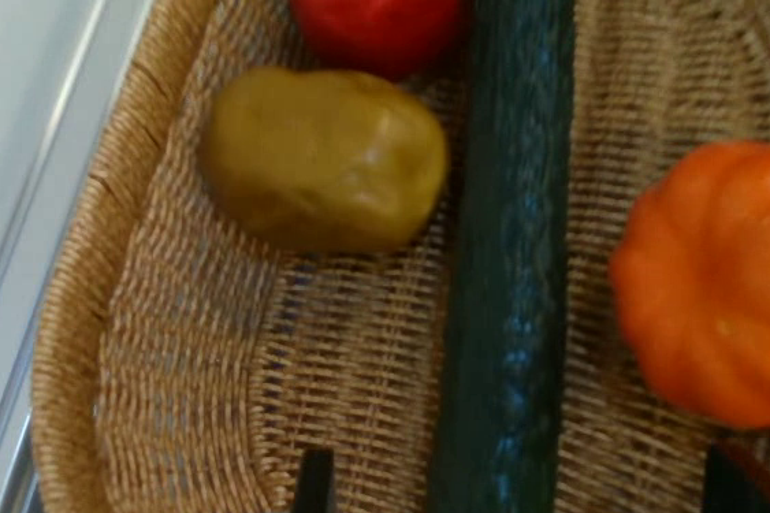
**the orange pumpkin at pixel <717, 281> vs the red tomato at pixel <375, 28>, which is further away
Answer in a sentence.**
Measured from the camera, the farther of the orange pumpkin at pixel <717, 281> and the red tomato at pixel <375, 28> is the red tomato.

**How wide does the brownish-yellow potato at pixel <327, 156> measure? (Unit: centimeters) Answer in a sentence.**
In reality, the brownish-yellow potato at pixel <327, 156> is 6.2 centimeters wide.

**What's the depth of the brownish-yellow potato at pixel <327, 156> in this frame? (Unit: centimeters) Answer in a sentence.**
In camera coordinates, the brownish-yellow potato at pixel <327, 156> has a depth of 27.3 centimeters.

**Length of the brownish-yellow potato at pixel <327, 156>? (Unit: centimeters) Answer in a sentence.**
At full length, the brownish-yellow potato at pixel <327, 156> measures close to 8.9 centimeters.

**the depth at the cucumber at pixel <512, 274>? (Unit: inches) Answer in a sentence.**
In this image, the depth of the cucumber at pixel <512, 274> is roughly 10.0 inches.

